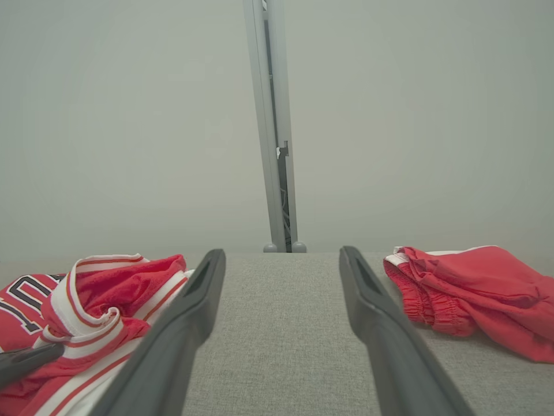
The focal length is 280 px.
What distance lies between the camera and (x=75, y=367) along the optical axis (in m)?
0.190

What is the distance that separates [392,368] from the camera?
6.1 cm

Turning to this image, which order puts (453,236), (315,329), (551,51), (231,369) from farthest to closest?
1. (453,236)
2. (551,51)
3. (315,329)
4. (231,369)

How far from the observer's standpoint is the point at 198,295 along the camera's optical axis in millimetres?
80

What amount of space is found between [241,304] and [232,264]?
0.360 feet

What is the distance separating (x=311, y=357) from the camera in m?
0.240

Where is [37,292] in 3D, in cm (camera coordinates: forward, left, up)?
(24.8, 21.7, -7.6)

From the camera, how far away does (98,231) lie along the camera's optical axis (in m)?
0.817

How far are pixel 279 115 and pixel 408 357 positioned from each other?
642mm

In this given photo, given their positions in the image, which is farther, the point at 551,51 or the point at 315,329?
the point at 551,51

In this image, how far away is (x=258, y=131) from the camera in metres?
0.663

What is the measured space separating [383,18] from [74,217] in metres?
0.905

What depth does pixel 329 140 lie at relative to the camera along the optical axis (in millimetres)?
652

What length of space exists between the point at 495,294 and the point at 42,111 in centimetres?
95.7

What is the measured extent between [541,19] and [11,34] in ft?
3.601

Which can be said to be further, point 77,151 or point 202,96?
point 77,151

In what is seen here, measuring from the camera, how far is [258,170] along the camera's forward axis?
0.694 meters

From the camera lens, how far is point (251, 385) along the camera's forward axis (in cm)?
21.9

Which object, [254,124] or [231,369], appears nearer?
[231,369]

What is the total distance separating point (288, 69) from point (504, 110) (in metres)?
0.442

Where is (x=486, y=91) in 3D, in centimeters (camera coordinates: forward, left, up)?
(56.6, -41.1, 23.0)

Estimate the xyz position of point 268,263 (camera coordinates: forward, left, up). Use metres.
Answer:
(0.418, 0.014, -0.082)

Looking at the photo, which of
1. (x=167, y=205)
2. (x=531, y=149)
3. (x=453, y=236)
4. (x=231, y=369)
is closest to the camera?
(x=231, y=369)
